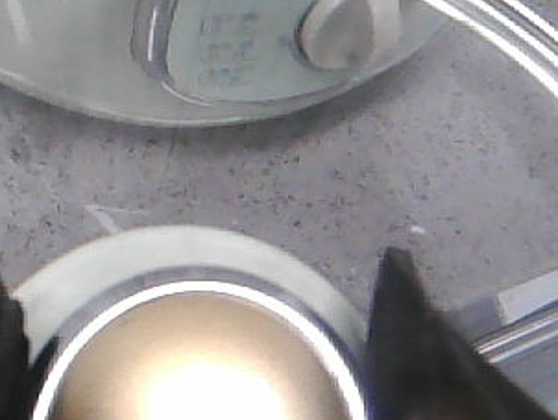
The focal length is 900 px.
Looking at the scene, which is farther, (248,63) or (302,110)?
(302,110)

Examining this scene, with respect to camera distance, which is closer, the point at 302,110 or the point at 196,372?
the point at 196,372

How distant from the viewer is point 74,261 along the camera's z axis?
0.13 meters

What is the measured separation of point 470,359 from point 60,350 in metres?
0.05

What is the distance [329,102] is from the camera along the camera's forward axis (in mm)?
351

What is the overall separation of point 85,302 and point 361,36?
0.17 m

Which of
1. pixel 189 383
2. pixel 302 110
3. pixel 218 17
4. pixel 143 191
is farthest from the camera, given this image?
pixel 302 110

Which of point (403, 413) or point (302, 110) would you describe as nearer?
point (403, 413)

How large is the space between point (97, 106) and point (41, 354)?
197mm

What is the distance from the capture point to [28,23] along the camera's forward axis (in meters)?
0.27

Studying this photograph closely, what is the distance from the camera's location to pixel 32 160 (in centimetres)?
32.2

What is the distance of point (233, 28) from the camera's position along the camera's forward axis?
0.25 meters

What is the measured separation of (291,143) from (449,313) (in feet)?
0.27

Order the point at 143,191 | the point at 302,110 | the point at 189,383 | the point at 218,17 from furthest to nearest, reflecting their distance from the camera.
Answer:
the point at 302,110
the point at 143,191
the point at 218,17
the point at 189,383

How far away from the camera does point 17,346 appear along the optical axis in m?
0.11

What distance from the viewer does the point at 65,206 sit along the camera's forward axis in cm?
31.6

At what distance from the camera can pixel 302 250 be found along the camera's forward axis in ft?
1.05

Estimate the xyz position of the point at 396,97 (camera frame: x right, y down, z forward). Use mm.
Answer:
(46, -44, 357)

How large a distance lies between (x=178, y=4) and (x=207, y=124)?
0.07 m

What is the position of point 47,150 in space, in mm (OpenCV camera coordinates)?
(-84, -21, 325)

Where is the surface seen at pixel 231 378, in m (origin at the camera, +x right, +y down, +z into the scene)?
(-0.005, 0.019, 0.105)

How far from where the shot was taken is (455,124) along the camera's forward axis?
13.97 inches
